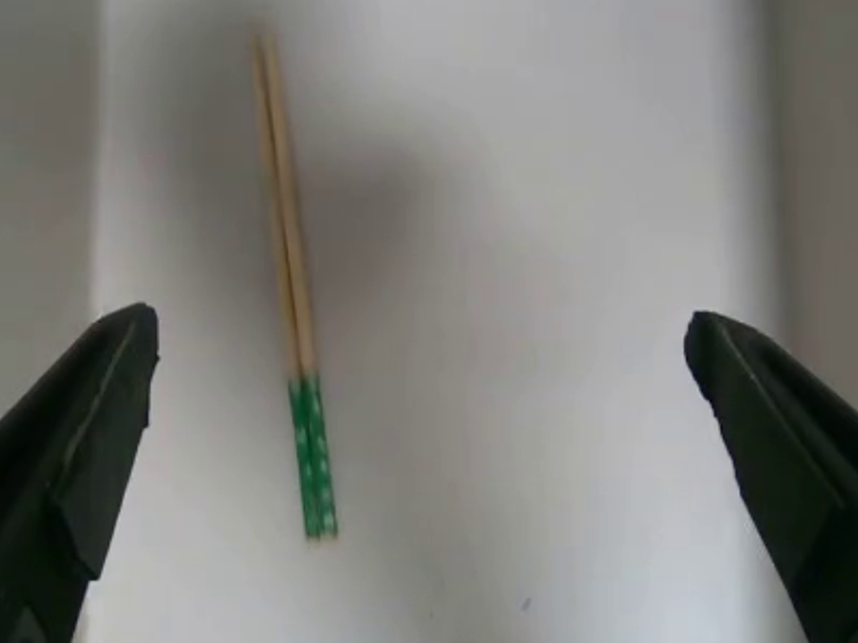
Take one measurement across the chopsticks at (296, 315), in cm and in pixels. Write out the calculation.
Actual size ≈ 24.4 cm
Edge pixels: (263, 32), (322, 538)
Size in pixels = sqrt((322 - 263)^2 + (538 - 32)^2) = 509 px
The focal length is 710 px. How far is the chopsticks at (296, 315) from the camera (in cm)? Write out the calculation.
Depth = focal length * actual size / size in pixels = 710 * 24.4 / 509 = 34.0 cm
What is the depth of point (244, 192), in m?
0.34
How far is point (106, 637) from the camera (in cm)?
32.7
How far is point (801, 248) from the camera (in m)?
0.30
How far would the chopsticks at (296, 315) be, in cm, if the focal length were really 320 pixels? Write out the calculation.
Depth = focal length * actual size / size in pixels = 320 * 24.4 / 509 = 15.3 cm
